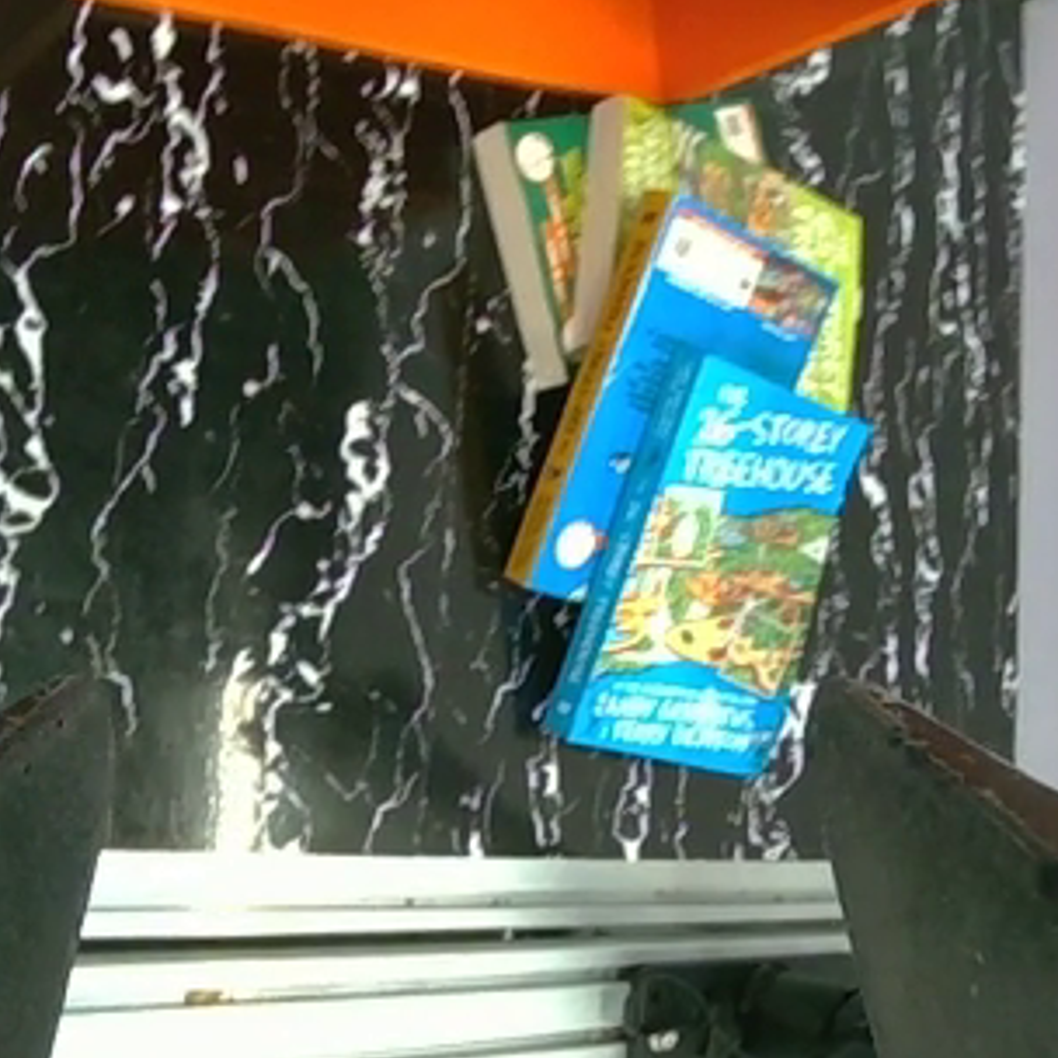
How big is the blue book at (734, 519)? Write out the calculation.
True size ≈ 19.8 cm
Edge pixels: (650, 758), (781, 387)
Size in pixels = √((781 - 650)² + (758 - 387)²) = 393 px
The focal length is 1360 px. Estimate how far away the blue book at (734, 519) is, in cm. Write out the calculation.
Distance = focal length × true size / size in pixels = 1360 × 19.8 / 393 = 68.5 cm
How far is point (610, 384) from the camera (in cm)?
64.1
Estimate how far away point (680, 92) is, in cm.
73.9
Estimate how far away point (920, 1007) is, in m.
0.114
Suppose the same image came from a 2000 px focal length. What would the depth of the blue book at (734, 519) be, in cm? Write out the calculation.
Distance = focal length × true size / size in pixels = 2000 × 19.8 / 393 = 100.8 cm
